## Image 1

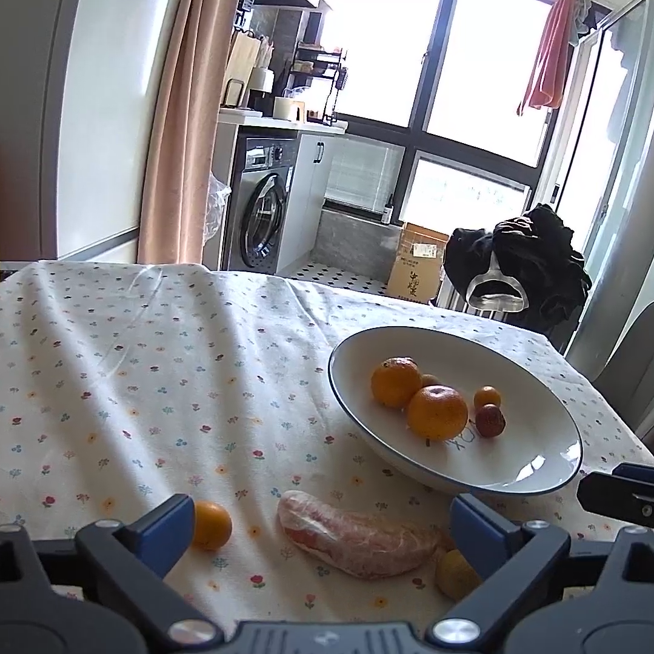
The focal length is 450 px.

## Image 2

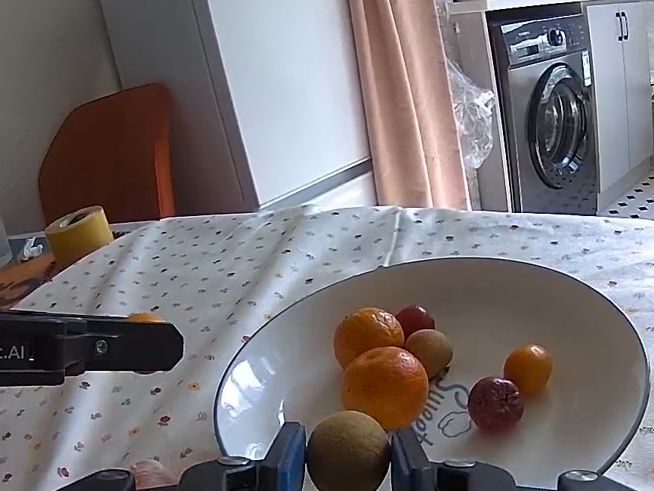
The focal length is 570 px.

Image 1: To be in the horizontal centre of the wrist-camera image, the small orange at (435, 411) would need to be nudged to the left.
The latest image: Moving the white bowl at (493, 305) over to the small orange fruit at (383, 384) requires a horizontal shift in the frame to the left.
